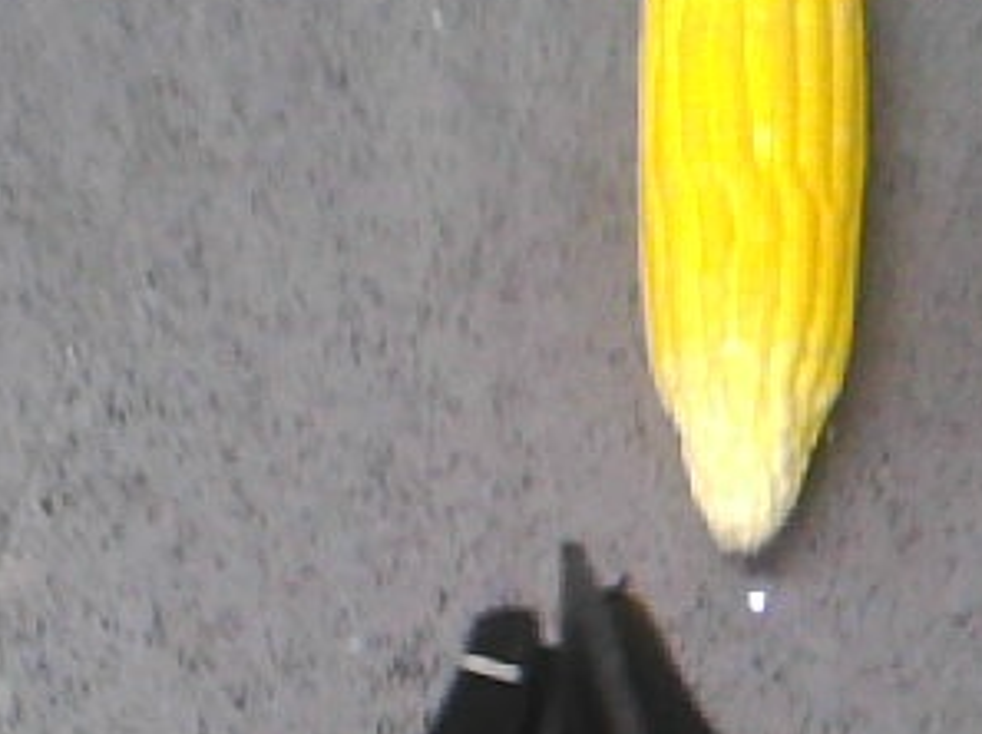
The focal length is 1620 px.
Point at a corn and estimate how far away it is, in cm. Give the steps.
Location: (752, 90)
Endpoints: (643, 200), (861, 200)
Size in the image = 861 − 643 = 218 px
Physical size ≈ 4.4 cm
Distance = focal length × physical size / size in the image = 1620 × 4.4 / 218 = 32.7 cm
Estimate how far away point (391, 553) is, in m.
0.321
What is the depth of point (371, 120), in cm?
39.8
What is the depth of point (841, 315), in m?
0.318
